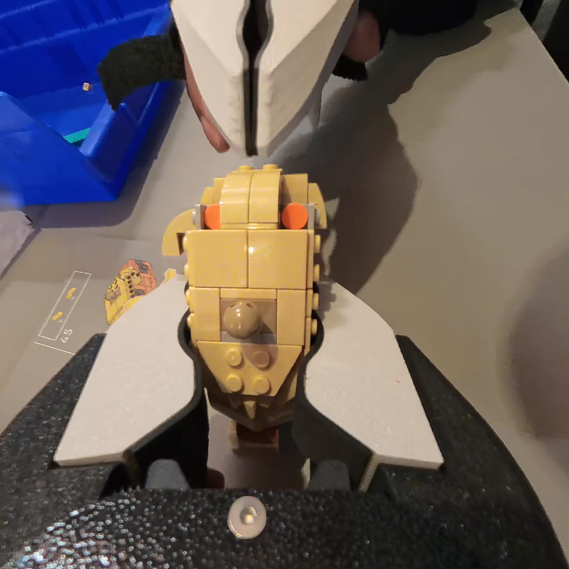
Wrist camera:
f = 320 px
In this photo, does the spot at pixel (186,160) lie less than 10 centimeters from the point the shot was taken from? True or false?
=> false
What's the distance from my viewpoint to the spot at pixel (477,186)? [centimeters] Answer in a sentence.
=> The spot at pixel (477,186) appears at a camera distance of 21.0 centimeters.
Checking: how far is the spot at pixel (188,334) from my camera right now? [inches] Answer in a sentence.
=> From the lens, the spot at pixel (188,334) is about 3.8 inches away.
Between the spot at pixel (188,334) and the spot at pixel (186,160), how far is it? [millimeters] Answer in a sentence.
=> The distance separating the spot at pixel (186,160) and the spot at pixel (188,334) is roughly 223 millimeters.
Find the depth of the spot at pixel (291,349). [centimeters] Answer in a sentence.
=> The camera sees the spot at pixel (291,349) at a depth of 9.0 centimeters.
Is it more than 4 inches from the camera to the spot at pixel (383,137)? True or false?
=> true
